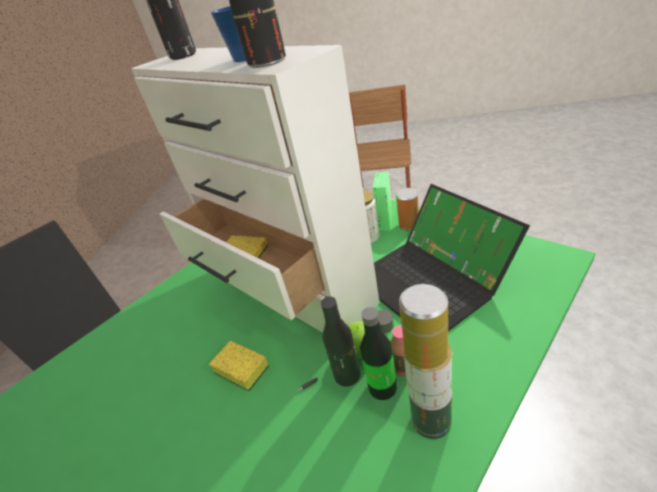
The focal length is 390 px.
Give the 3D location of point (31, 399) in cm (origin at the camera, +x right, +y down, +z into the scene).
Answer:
(-73.8, 38.3, 97.1)

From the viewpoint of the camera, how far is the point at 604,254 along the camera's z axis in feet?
7.46

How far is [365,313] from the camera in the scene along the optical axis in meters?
0.69

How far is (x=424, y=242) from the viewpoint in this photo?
3.670 ft

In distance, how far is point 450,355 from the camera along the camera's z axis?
23.88 inches

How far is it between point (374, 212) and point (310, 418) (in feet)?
1.98

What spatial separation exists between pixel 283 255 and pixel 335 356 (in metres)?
0.30

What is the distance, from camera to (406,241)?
1168 millimetres

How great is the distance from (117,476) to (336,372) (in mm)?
479

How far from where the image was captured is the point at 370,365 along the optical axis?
2.411ft

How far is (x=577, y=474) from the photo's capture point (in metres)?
1.44

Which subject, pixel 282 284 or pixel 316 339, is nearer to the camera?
pixel 282 284

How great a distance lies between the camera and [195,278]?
124.0 centimetres

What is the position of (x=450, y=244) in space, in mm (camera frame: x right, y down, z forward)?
(328, -3, 1051)

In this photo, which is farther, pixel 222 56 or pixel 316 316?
pixel 316 316

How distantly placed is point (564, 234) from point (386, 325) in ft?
6.78

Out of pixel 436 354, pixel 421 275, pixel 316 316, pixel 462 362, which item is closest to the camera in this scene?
pixel 436 354
